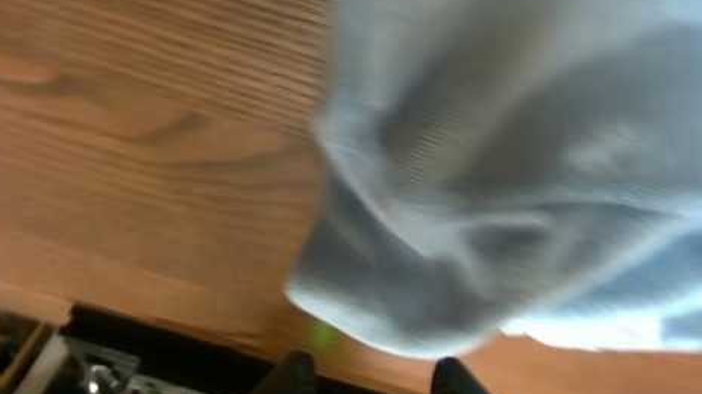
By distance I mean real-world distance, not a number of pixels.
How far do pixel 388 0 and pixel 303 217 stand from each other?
8.8 centimetres

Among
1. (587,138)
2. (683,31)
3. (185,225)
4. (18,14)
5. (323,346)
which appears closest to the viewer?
(683,31)

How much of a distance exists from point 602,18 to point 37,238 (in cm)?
25.4

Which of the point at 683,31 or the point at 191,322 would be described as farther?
the point at 191,322

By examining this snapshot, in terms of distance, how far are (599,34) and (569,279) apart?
0.068 m

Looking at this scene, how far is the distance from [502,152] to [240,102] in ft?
0.230

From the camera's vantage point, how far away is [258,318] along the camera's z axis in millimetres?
254

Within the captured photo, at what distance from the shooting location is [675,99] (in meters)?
0.099

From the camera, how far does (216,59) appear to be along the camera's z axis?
12.5cm

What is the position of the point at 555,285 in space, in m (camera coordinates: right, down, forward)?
(0.058, 0.025, 0.135)

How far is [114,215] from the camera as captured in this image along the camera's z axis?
0.204 m

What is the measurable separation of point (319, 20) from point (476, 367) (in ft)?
0.613

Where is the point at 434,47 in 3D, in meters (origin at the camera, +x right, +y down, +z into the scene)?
(0.018, -0.032, 0.106)

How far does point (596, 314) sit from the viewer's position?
141 millimetres

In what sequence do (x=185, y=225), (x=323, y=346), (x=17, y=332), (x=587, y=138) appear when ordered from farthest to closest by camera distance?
1. (x=17, y=332)
2. (x=323, y=346)
3. (x=185, y=225)
4. (x=587, y=138)

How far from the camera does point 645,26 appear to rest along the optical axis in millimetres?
90

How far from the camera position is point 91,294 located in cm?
28.5

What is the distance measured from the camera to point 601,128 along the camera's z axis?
10.7 centimetres

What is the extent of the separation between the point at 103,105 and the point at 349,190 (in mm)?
77

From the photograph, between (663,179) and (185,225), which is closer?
(663,179)

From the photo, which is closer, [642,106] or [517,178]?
[642,106]

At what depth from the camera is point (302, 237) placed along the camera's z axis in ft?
0.592

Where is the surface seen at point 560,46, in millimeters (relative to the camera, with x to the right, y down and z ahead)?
(43, -31, 98)
